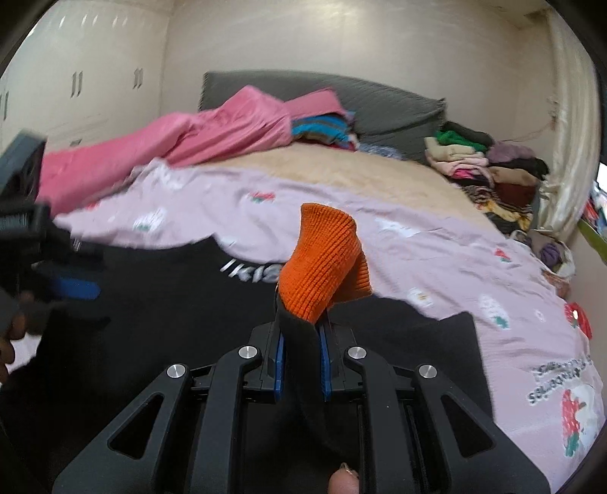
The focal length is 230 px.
In the comparison between the spot at (346, 159) and the spot at (148, 96), the closer to the camera is the spot at (346, 159).
The spot at (348, 270) appears at a camera distance of 10 cm.
Comparing how far the spot at (233, 266) and the spot at (118, 310) are from the camera, the farther is the spot at (233, 266).
